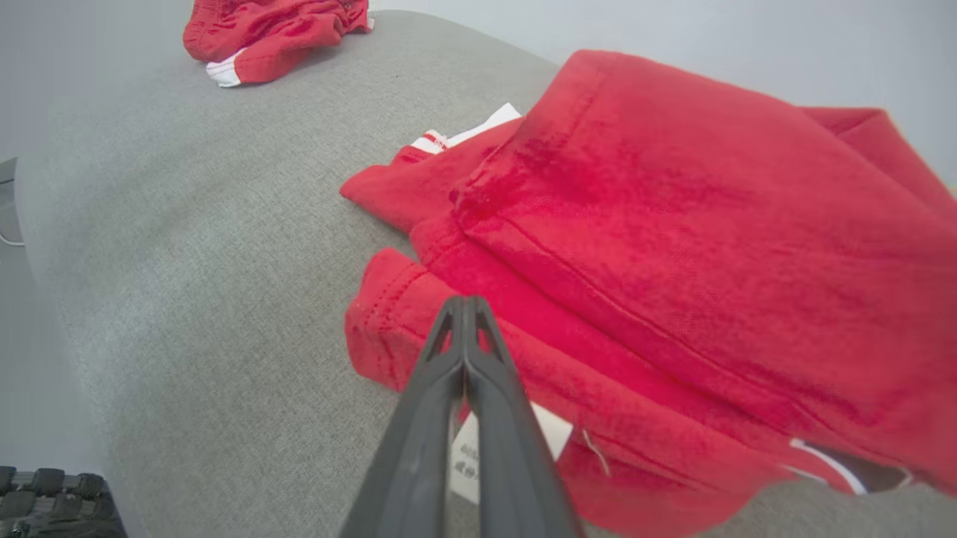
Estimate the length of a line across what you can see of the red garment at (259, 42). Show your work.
Physical size ≈ 13.9 cm
Edges: (184, 42), (339, 42)
Size in the image = 339 − 184 = 155 px
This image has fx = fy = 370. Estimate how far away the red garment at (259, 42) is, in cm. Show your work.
Distance = focal length × physical size / size in the image = 370 × 13.9 / 155 = 33.2 cm
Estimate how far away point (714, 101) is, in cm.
12.3
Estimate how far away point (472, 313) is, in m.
0.091
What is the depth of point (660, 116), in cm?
12.9
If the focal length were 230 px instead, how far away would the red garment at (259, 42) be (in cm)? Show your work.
Distance = focal length × physical size / size in the image = 230 × 13.9 / 155 = 20.6 cm
